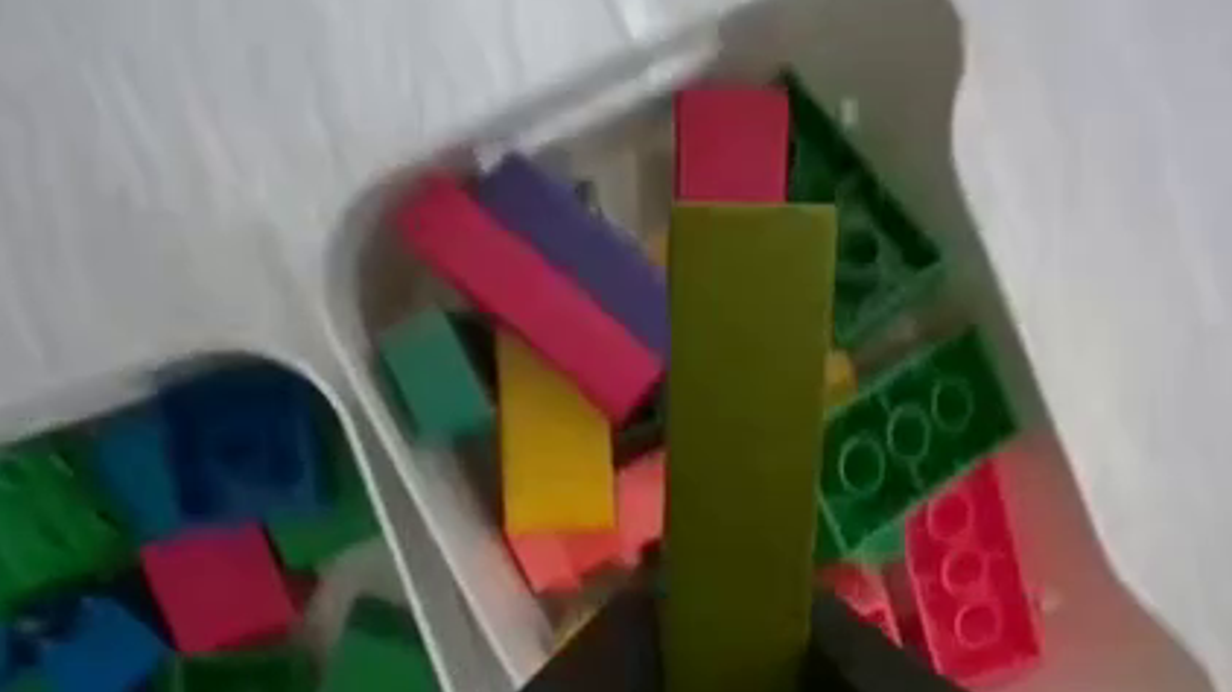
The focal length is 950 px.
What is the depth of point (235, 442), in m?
0.212
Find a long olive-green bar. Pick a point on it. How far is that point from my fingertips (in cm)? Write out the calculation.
Where the fingertips would meet: at (719, 638), depth ~ 10.9 cm
Long olive-green bar: at (740, 535), depth ~ 8.9 cm
Ahead = object depth - fingertip depth = 8.9 - 10.9 = -2.0 cm
Right of the fingertips ~ 0.0 cm
Down from the fingertips ~ -1.3 cm
Total distance = sqrt(ahead**2 + right**2 + down**2) = sqrt((-2.0)**2 + 0.0**2 + (-1.3)**2) = 2.4 cm
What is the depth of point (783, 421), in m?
0.087
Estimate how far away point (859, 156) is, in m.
0.225
